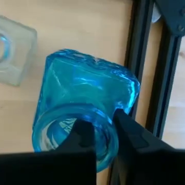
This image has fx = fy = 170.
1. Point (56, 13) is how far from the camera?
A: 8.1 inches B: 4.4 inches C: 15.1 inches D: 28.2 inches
A
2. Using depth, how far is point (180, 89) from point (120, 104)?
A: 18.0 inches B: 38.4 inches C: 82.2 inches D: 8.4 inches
D
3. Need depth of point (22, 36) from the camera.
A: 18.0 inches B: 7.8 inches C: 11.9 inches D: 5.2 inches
B
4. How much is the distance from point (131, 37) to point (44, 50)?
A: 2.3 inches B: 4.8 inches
B
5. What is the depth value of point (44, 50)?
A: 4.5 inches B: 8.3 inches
B
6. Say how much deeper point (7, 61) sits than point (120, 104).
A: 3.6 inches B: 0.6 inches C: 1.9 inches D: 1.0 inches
A
